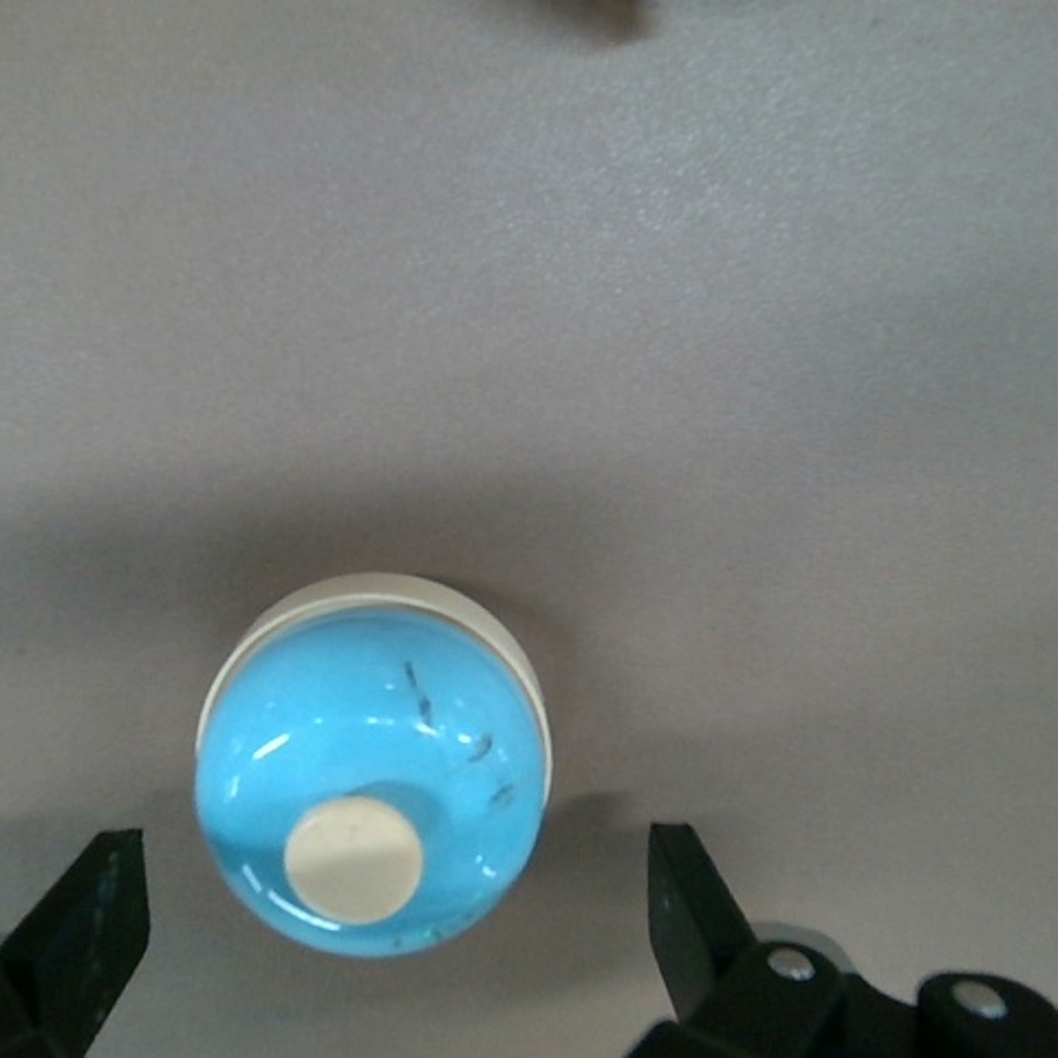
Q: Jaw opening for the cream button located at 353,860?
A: 0.019 m
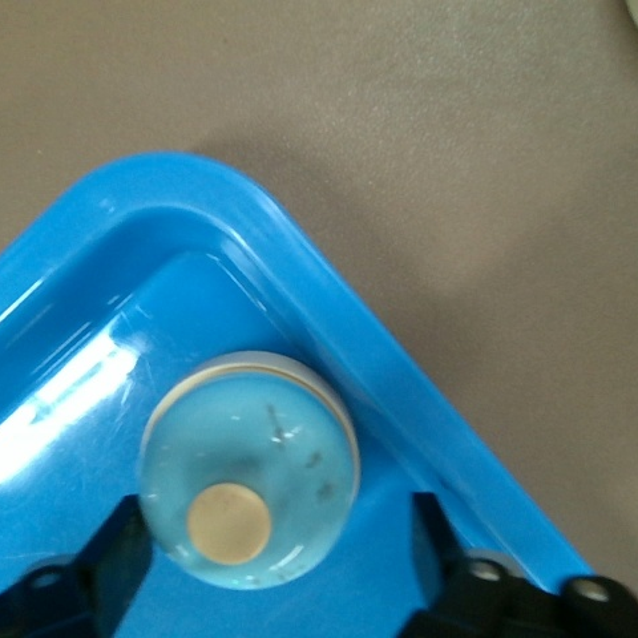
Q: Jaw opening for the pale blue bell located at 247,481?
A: 0.057 m
